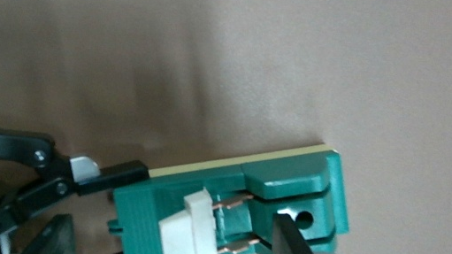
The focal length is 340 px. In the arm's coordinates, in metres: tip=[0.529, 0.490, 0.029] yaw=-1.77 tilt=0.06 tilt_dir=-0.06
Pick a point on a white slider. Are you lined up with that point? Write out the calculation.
White slider: pixel (187, 234)
Going straight down, the gripper lands at: (171, 226)
Error right in the picture ~ 0.007 m
Error up in the picture ~ -0.002 m
Picture right, in the arm's axes = (cos(yaw), sin(yaw)) = (cos(-1.77), sin(-1.77)) = (-0.198, -0.980)
Picture up, in the arm's axes = (-sin(yaw), cos(yaw)) = (0.980, -0.198)
Move = error right * picture right + error up * picture up = 0.007 * (-0.198, -0.980) + (-0.002) * (0.980, -0.198) = (-0.003, -0.006) m
Goal = tip + move = (0.529, 0.490) + (-0.003, -0.006) = (0.526, 0.484) m
Length of the move = sqrt((-0.003)**2 + (-0.006)**2) = 0.007 m
Lined up (within 0.02 m)? 0.007 < 0.02, so yes
